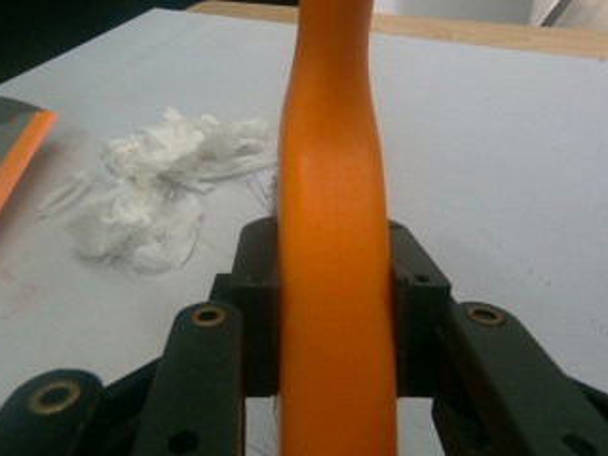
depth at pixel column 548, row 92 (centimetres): 31
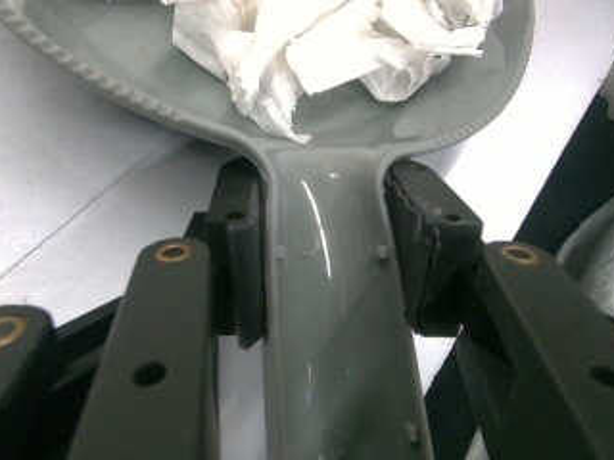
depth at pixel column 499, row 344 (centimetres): 7
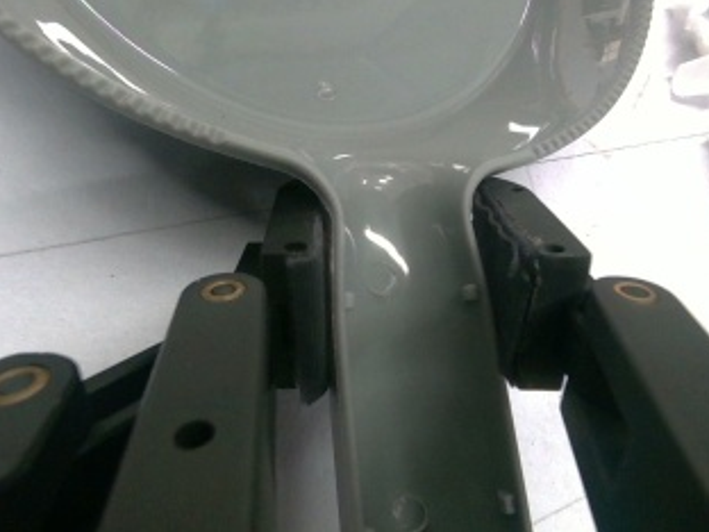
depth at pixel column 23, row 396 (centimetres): 6
